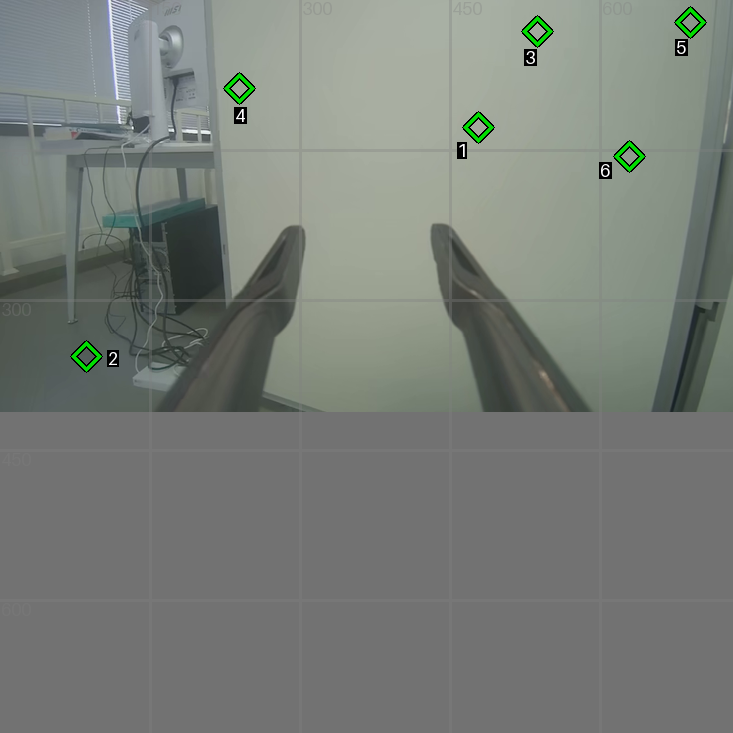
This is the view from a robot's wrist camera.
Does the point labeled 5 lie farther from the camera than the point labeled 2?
No.

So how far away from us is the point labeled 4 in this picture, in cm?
~77.9 cm.

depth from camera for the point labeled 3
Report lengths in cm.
~51.9 cm.

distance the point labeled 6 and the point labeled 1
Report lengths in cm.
~24.5 cm.

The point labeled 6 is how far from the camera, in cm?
~49.1 cm.

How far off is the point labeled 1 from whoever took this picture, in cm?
~57.8 cm.

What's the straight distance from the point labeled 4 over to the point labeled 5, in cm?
~86.3 cm.

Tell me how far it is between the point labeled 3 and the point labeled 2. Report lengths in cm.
~178.6 cm.

